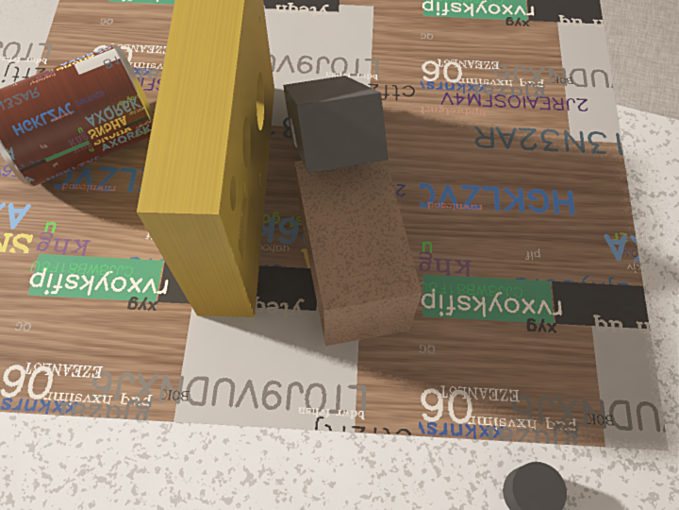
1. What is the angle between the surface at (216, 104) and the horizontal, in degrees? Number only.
0
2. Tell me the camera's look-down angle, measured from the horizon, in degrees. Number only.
65
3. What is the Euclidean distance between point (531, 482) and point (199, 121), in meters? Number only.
0.29
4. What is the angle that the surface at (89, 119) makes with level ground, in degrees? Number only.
52
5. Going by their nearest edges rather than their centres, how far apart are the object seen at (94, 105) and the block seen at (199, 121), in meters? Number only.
0.04
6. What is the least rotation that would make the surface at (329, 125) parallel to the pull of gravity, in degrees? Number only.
45
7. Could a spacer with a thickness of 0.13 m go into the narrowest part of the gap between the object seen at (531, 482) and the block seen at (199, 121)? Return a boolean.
True
